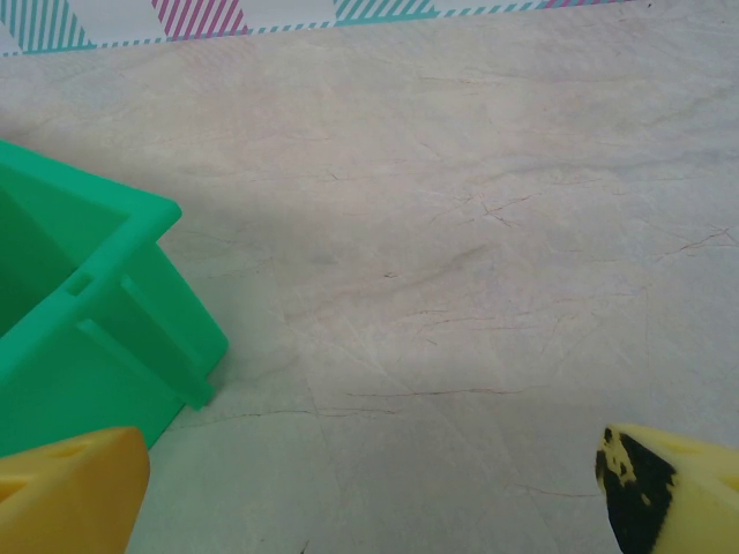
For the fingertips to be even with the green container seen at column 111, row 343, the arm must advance 4.1 cm.
